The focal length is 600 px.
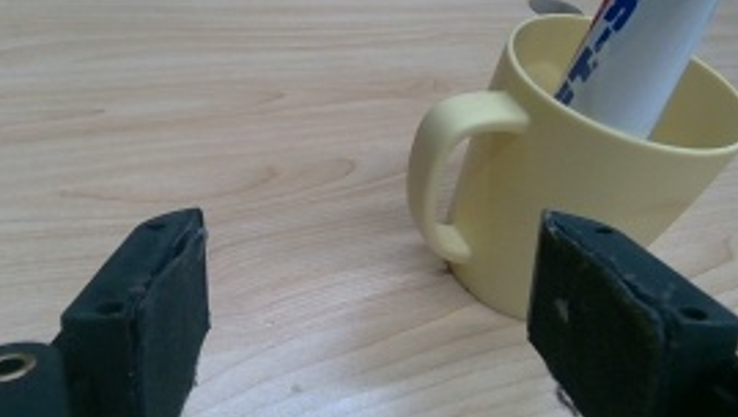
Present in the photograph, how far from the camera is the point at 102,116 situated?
0.289 metres

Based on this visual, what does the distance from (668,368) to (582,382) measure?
0.062 feet

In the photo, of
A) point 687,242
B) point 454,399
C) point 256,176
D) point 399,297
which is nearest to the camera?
point 454,399

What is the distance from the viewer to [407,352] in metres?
0.235

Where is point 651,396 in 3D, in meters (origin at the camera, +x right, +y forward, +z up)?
(0.034, 0.074, -0.022)

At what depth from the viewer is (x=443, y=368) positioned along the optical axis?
233 millimetres

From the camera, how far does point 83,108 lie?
0.290 metres

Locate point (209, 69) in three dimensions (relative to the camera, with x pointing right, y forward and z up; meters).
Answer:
(-0.093, 0.339, 0.080)

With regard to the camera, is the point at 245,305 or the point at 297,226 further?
the point at 297,226

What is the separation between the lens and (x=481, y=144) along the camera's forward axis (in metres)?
0.228

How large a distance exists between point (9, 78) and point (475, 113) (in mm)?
242

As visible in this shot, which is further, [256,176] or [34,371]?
[256,176]

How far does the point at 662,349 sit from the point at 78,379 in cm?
6.9

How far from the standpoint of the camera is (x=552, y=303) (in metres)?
0.098

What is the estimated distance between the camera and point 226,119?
12.22 inches

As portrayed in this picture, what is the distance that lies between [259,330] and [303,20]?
25.0 cm

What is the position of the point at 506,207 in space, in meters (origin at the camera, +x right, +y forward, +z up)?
(0.050, 0.226, 0.000)

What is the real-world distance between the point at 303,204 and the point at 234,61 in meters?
0.121

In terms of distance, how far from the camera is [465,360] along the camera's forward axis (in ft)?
0.783

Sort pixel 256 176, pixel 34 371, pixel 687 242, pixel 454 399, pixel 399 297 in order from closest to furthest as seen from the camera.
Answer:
pixel 34 371 → pixel 454 399 → pixel 399 297 → pixel 256 176 → pixel 687 242

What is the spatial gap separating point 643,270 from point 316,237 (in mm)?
192

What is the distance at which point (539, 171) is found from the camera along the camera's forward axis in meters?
0.208

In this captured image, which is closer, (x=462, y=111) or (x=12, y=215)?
(x=462, y=111)
